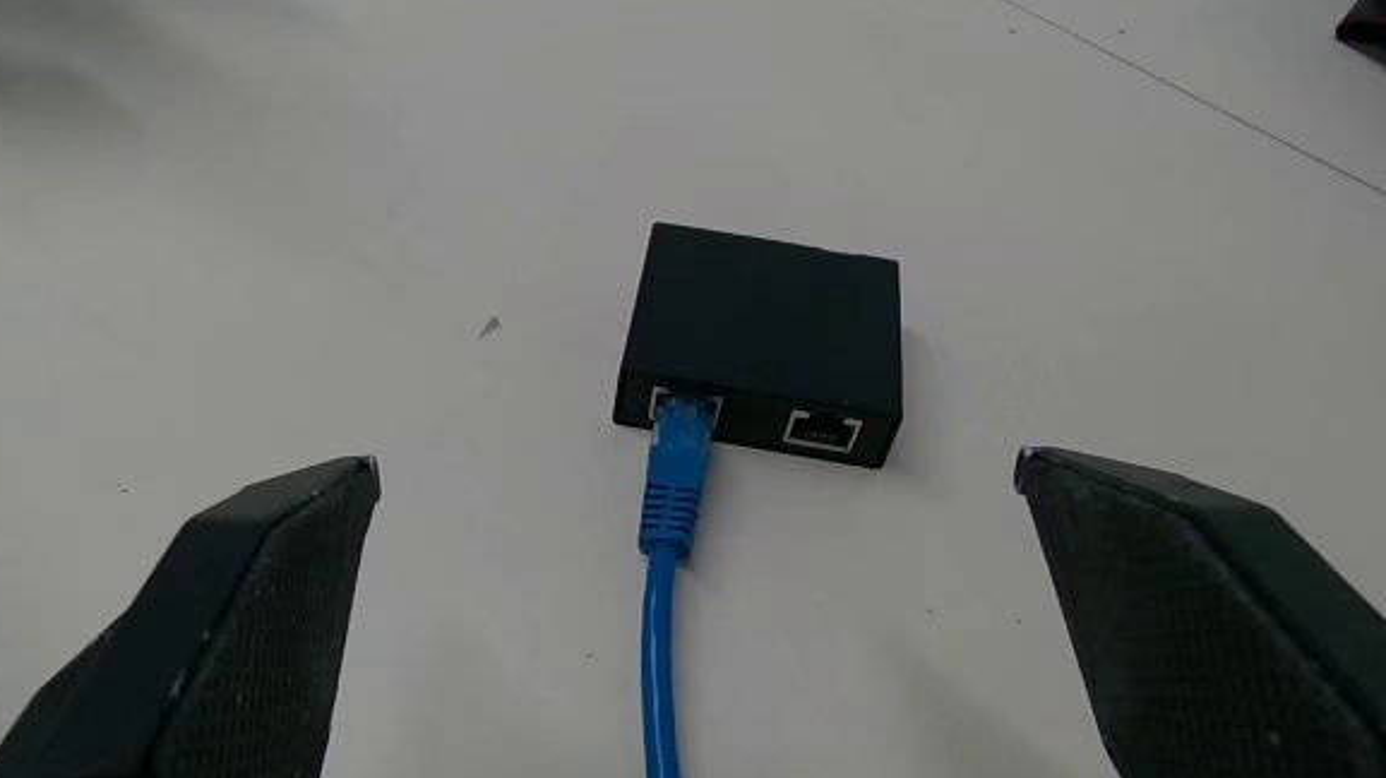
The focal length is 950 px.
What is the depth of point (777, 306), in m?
0.197
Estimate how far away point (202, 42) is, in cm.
26.9
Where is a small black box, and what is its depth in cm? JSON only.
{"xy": [779, 332], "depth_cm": 19.2}
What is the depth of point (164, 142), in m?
0.241
